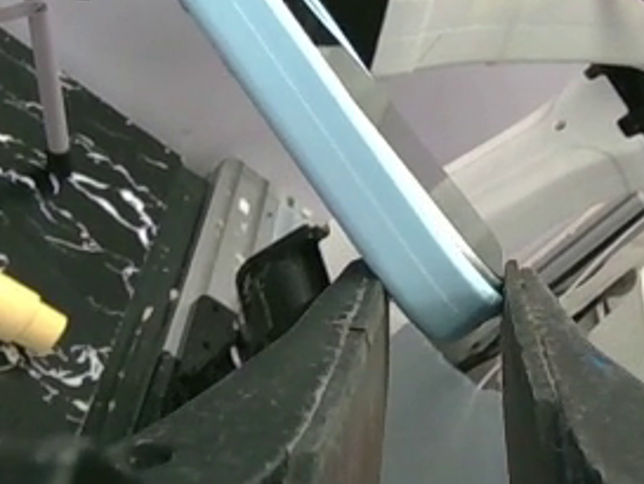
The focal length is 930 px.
Q1. When you look at this picture and think about how far things are from the camera, which would you say is nearer, pixel (324, 386) or pixel (189, 154)?
A1. pixel (324, 386)

Q2. how much further is pixel (456, 466) than pixel (24, 199) from the cam
A2. 14.6 cm

Q3. What's the range from the camera to pixel (173, 27)?
A3. 77.3 cm

